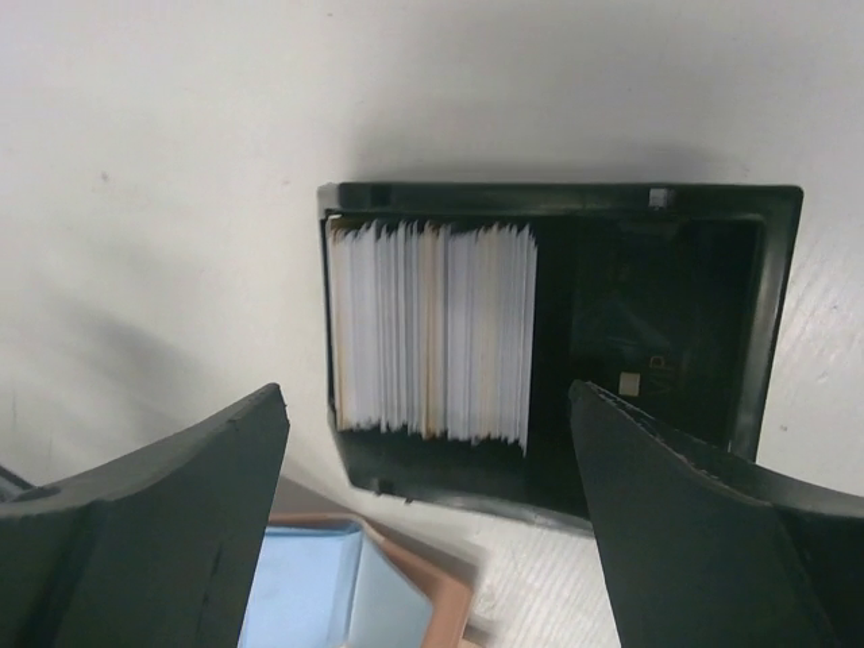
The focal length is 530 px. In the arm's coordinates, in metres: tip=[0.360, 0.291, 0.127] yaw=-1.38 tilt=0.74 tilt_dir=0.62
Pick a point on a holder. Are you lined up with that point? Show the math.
Holder: at (466, 600)
Spot straight below the gripper: (484, 347)
Offset right in the picture ≈ -0.027 m
Offset up in the picture ≈ -0.171 m
Picture right, in the arm's axes = (cos(yaw), sin(yaw)) = (cos(-1.38), sin(-1.38)) = (0.190, -0.982)
Picture up, in the arm's axes = (-sin(yaw), cos(yaw)) = (0.982, 0.190)
Move = offset right × picture right + offset up × picture up = -0.027 × (0.190, -0.982) + (-0.171) × (0.982, 0.190) = (-0.173, -0.006) m
Target = tip + move = (0.360, 0.291) + (-0.173, -0.006) = (0.187, 0.285) m
Length of the move = √((-0.173)² + (-0.006)²) = 0.173 m
Lined up (within 0.02 m)? 0.173 ≥ 0.02, so no
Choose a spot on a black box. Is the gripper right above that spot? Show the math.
Black box: at (770, 311)
Spot straight below the gripper: (484, 347)
Offset right in the picture ≈ 0.089 m
Offset up in the picture ≈ 0.022 m
Picture right, in the arm's axes = (cos(yaw), sin(yaw)) = (cos(-1.38), sin(-1.38)) = (0.190, -0.982)
Picture up, in the arm's axes = (-sin(yaw), cos(yaw)) = (0.982, 0.190)
Move = offset right × picture right + offset up × picture up = 0.089 × (0.190, -0.982) + 0.022 × (0.982, 0.190) = (0.039, -0.083) m
Target = tip + move = (0.360, 0.291) + (0.039, -0.083) = (0.399, 0.208) m
Length of the move = √(0.039² + (-0.083)²) = 0.092 m
Lined up (within 0.02 m)? 0.092 ≥ 0.02, so no
